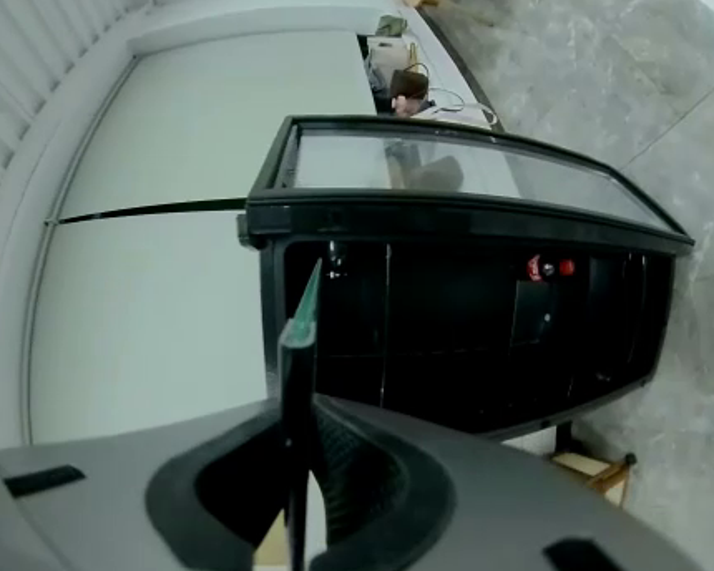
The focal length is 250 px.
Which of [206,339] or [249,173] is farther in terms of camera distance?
[249,173]

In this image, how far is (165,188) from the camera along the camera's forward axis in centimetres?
99.9

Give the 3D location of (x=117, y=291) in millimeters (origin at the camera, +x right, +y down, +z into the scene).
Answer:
(-1112, 38, 851)

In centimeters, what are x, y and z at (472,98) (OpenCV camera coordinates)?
(70.0, -104.1, 120.8)

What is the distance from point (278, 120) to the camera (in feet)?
3.92

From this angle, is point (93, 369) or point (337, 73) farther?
point (337, 73)

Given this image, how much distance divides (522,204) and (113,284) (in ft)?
4.83

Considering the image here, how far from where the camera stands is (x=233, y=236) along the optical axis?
1010 millimetres

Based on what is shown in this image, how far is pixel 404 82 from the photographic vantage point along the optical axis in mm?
1125

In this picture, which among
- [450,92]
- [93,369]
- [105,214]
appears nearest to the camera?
[93,369]

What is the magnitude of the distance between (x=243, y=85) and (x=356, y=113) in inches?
31.18

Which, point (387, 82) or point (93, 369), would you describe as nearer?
point (93, 369)

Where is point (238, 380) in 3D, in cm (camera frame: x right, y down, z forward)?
(-45.2, 38.1, 87.6)

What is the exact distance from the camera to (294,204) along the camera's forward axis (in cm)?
24.8

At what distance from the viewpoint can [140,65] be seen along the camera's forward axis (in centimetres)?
123.5

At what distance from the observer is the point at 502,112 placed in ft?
3.81

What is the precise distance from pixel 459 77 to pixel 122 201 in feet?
6.90

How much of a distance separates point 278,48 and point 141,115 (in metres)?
1.14

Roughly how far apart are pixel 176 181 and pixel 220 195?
0.940ft

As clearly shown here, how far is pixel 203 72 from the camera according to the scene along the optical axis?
4.145ft

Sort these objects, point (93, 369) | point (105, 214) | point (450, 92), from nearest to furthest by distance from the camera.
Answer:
1. point (93, 369)
2. point (105, 214)
3. point (450, 92)

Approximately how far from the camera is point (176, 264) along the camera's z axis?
0.93m

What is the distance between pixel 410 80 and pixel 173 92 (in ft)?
5.20
